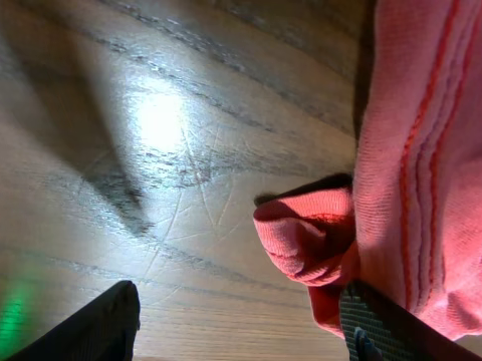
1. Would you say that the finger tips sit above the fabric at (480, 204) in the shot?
No.
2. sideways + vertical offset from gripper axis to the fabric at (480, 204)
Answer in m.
Right: 0.066 m, up: 0.028 m.
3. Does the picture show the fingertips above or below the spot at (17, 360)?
Above.
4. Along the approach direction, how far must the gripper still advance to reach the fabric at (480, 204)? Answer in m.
0.006 m.
